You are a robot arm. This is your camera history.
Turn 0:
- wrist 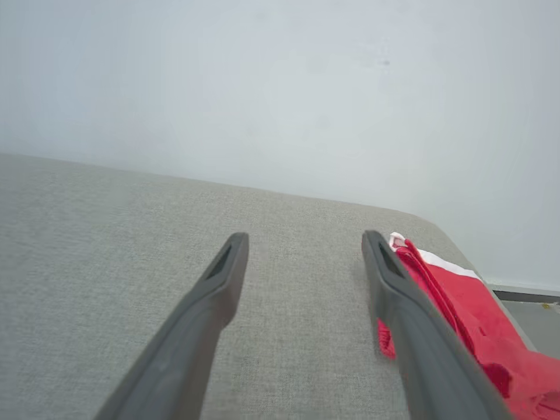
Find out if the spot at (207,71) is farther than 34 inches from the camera no
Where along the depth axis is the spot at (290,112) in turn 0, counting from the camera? ~21.2 inches
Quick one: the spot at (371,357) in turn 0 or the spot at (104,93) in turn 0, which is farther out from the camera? the spot at (104,93) in turn 0
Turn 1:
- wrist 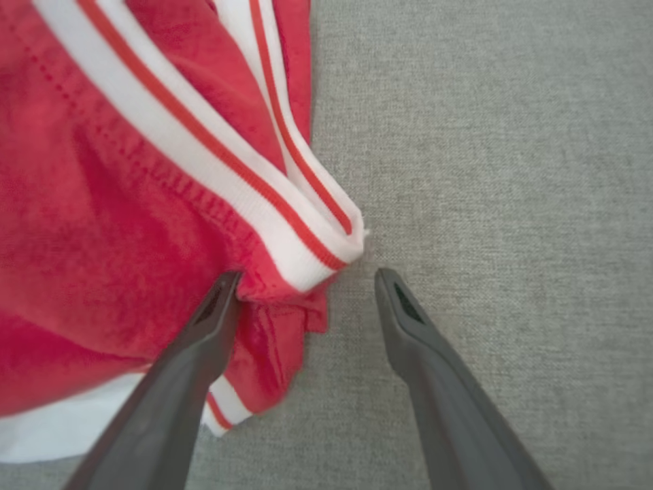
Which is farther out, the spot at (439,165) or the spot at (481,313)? the spot at (439,165)
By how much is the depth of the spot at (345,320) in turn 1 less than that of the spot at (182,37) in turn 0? 15.1 inches
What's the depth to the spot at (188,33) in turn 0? ~19.3 inches
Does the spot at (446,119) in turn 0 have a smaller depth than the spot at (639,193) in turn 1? no
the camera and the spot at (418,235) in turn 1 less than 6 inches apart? yes
